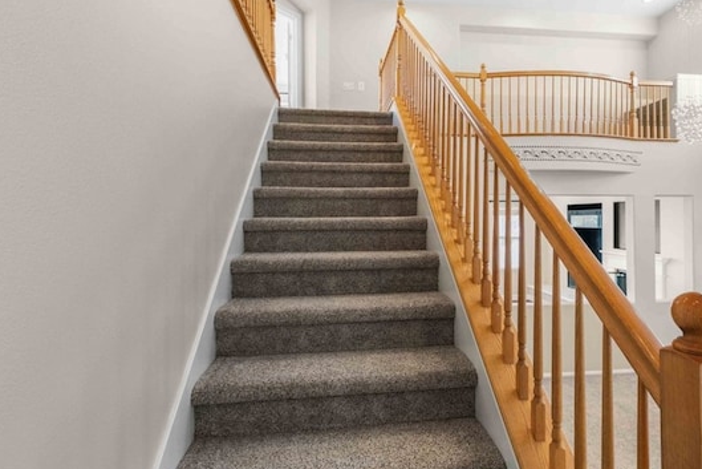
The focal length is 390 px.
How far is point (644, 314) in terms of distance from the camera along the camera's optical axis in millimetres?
5111

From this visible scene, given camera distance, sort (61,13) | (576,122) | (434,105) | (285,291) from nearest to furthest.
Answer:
(61,13) → (285,291) → (434,105) → (576,122)

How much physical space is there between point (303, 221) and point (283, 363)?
756mm

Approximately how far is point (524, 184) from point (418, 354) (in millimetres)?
771

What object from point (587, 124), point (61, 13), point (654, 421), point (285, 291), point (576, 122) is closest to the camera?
point (61, 13)

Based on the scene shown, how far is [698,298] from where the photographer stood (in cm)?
54

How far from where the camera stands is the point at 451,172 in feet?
5.90

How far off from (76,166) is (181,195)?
0.51 m

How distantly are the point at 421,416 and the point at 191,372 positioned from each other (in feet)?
2.55

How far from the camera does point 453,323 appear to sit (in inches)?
61.3

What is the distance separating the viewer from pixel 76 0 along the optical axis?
2.31ft

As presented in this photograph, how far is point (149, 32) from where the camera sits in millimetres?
993

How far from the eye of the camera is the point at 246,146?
6.91ft

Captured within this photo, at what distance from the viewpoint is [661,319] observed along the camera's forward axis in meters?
5.18

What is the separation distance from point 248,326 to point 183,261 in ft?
1.32

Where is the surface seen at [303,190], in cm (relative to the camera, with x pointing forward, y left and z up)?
(220, 26, 25)

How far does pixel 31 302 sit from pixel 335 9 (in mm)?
6584

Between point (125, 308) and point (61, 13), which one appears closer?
point (61, 13)

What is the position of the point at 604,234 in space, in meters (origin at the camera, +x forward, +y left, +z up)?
(7.29, -5.01, 0.01)

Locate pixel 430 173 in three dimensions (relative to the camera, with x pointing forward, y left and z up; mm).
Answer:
(2160, -459, 351)

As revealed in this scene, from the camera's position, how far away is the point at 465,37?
6471 mm

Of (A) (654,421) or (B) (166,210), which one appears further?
(A) (654,421)

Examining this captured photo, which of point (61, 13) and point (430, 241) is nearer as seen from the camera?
point (61, 13)
